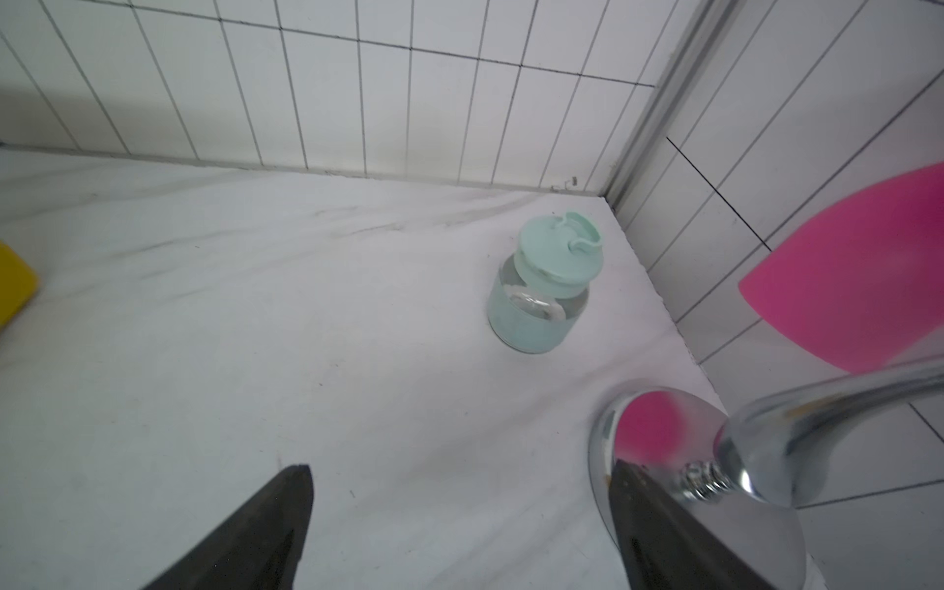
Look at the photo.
Operator: Relative to the TCP, is the lid at pixel (541, 285) off to the right? Answer yes or no.
Robot: yes
Operator: Depth reading at the lid at pixel (541, 285), in cm? Roughly is fine.
Robot: roughly 26cm
